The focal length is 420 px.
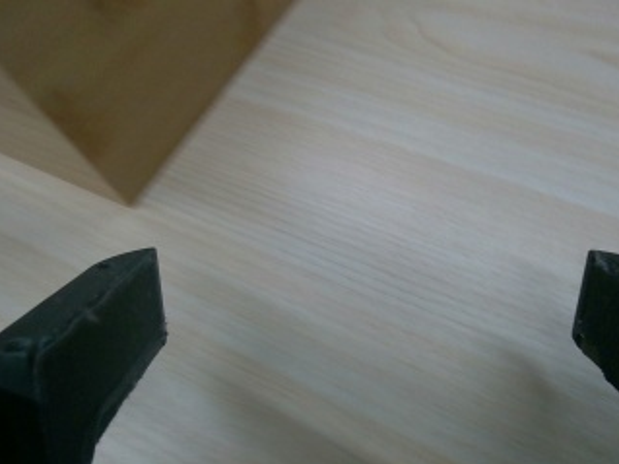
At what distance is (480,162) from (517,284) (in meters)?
0.04

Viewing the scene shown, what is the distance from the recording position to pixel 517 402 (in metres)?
0.10

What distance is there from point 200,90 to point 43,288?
8.2 cm

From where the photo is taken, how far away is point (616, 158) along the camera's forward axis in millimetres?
131

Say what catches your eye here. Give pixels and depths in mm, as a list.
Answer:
- wooden tea box [127, 82]: 123 mm

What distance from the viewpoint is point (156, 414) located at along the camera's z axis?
11.0 centimetres

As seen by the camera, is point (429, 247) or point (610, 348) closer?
point (610, 348)

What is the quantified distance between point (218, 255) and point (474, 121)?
9.8 cm

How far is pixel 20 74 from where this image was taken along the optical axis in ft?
0.32

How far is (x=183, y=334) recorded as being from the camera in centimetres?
12.0

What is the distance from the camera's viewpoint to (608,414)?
9.8cm

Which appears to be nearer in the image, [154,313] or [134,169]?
[154,313]

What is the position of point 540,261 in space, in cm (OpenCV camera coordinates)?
(6.7, 0.8, 11.8)

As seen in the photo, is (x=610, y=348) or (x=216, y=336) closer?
(x=610, y=348)

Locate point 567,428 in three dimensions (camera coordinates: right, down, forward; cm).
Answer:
(6.2, 4.7, 9.8)

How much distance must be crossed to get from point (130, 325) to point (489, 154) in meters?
0.12

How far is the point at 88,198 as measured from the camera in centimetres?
14.6

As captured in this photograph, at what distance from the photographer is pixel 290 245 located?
0.13m
